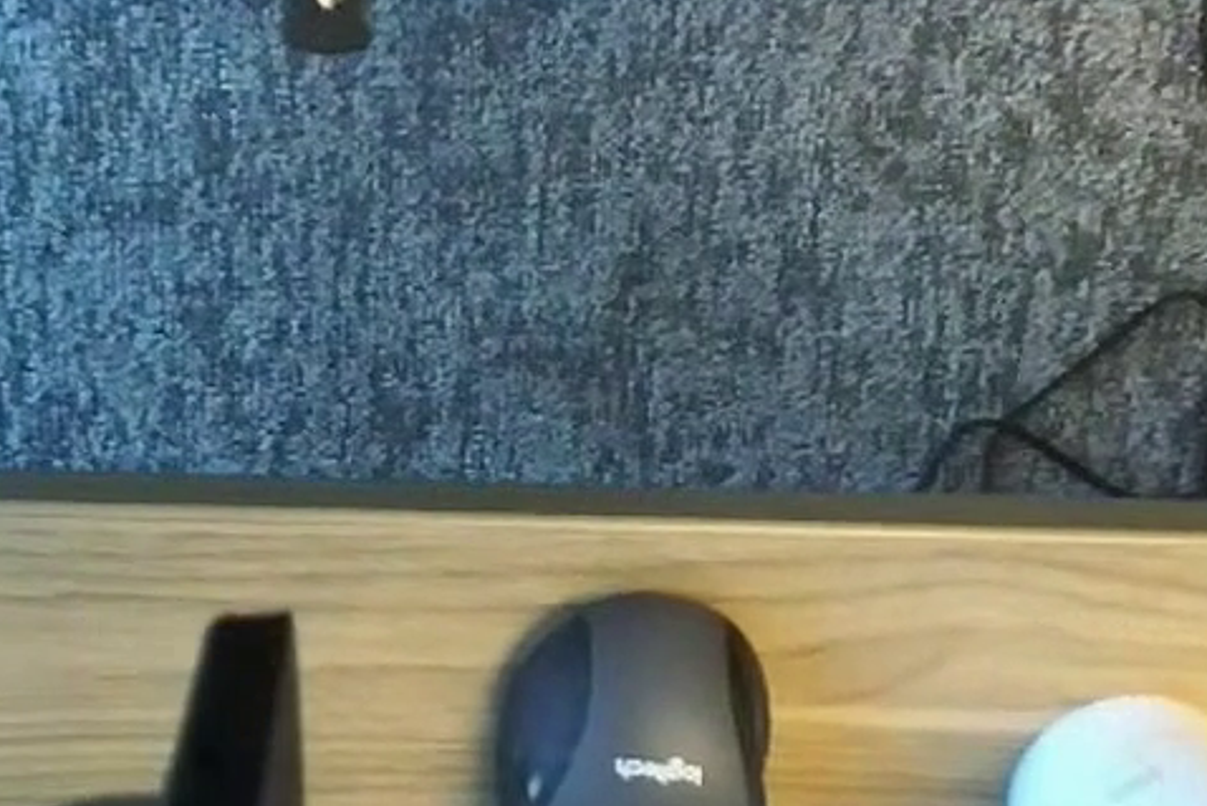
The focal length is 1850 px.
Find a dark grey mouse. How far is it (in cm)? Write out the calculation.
Pixel: (630, 756)
Edges: (496, 778), (761, 778)
Apparent span = 761 − 496 = 265 px
Actual span ≈ 6.3 cm
Distance from the camera = focal length × actual span ÷ apparent span = 1850 × 6.3 ÷ 265 = 44.0 cm
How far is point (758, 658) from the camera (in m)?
0.469
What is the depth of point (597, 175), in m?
1.191
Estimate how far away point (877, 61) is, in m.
1.175
